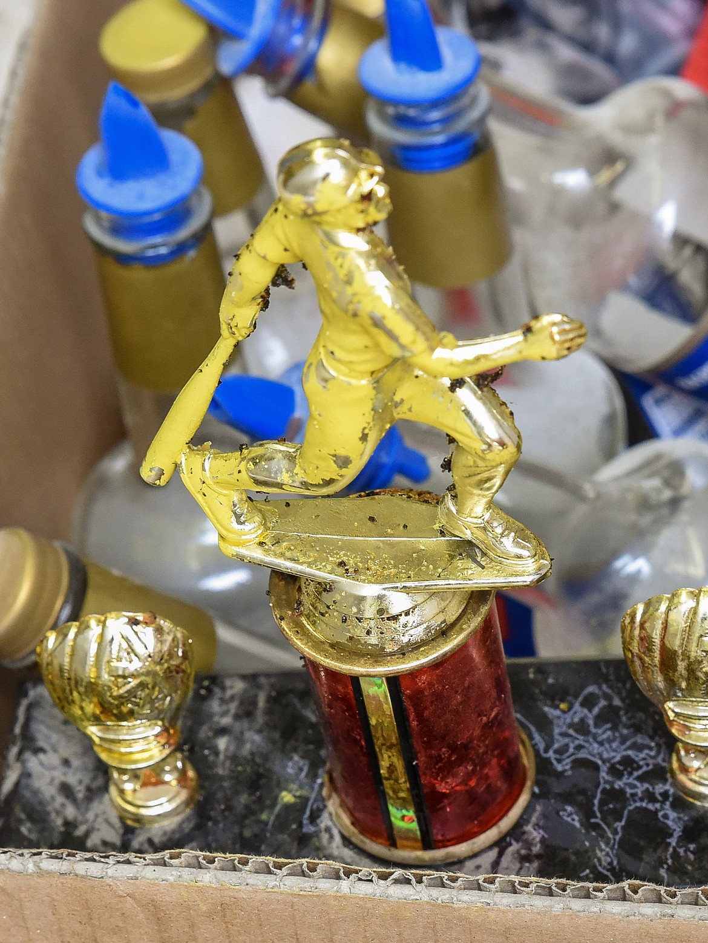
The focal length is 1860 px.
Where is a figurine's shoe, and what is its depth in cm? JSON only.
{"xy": [494, 535], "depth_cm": 38.9}
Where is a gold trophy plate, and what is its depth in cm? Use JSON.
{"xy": [377, 545], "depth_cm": 39.9}
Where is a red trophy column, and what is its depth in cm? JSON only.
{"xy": [413, 716], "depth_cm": 40.9}
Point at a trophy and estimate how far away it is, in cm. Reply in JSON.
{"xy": [379, 546], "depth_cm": 39.8}
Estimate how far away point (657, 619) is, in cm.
40.6
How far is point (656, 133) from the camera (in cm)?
66.0
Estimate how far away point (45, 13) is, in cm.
62.8
